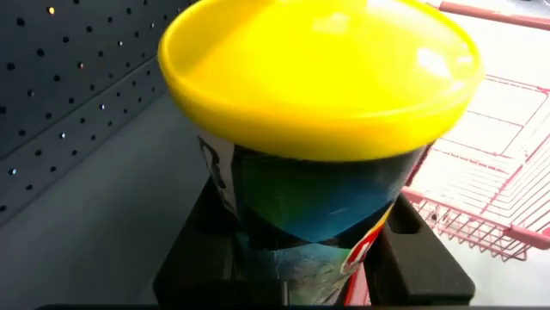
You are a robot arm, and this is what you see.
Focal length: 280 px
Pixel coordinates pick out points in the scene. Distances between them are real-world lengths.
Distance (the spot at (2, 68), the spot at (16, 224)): 5.1 inches
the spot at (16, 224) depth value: 9.6 inches
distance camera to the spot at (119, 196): 10.5 inches
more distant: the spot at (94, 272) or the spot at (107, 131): the spot at (107, 131)
